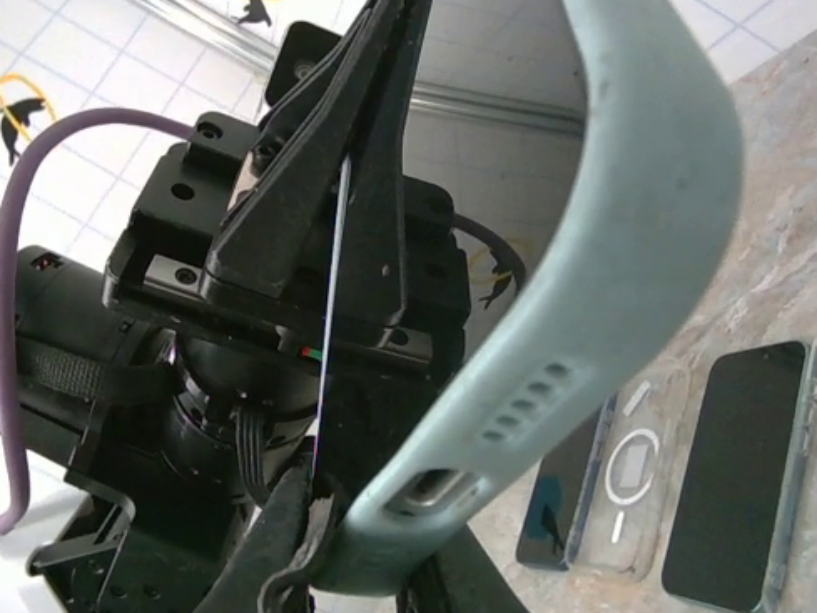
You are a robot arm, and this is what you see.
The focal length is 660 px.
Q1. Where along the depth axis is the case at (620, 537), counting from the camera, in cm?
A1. 41.7 cm

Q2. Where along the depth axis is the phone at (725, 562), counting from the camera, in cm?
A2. 32.6 cm

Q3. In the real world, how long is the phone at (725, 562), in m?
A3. 0.145 m

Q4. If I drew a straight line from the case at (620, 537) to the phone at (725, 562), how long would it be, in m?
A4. 0.095 m

